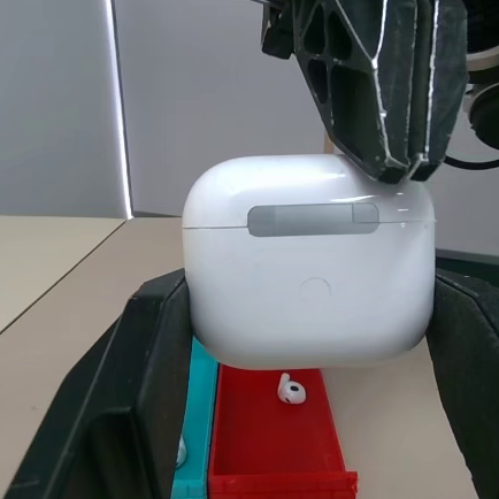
> Does the glossy white rounded plastic case have a width larger than 1 in?
Yes.
> How far does the camera sit from the glossy white rounded plastic case? A rough figure will do.
3 in.
